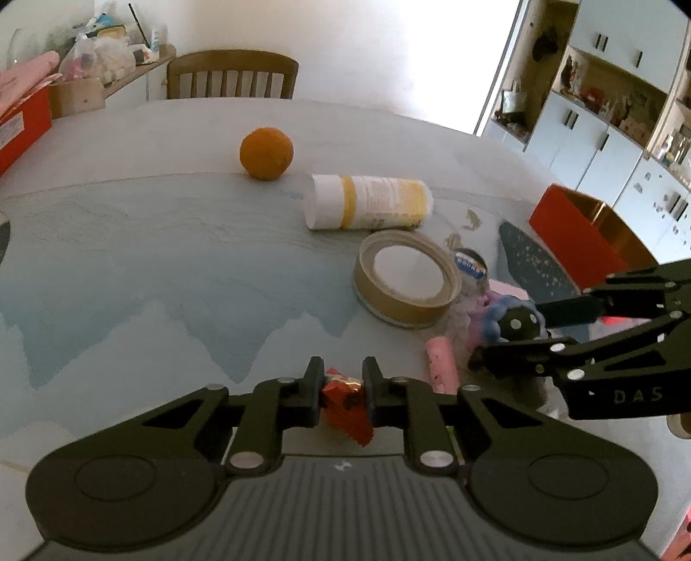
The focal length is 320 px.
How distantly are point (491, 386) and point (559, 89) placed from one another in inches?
111.88

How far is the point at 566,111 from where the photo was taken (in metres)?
1.745

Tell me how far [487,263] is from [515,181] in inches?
11.43

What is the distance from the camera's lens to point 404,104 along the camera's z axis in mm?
1148

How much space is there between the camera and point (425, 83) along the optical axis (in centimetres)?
108.8

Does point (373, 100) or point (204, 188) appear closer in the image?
point (204, 188)

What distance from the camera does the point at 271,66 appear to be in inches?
34.35

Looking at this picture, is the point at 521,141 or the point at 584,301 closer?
the point at 584,301

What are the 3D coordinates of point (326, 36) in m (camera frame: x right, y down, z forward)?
(-0.057, -0.887, 0.892)

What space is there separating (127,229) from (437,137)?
51.2 centimetres

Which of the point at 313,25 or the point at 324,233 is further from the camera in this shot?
the point at 313,25

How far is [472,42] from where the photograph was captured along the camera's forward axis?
95.2 cm

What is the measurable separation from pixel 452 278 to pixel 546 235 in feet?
0.724

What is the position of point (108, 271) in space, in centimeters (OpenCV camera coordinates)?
(-17.2, -1.2, 19.4)

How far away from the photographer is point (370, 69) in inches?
40.03

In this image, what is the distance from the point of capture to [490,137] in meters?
2.649

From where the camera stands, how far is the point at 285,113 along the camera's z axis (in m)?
0.460

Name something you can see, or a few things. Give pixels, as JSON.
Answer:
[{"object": "red snack packet", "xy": [345, 402]}]
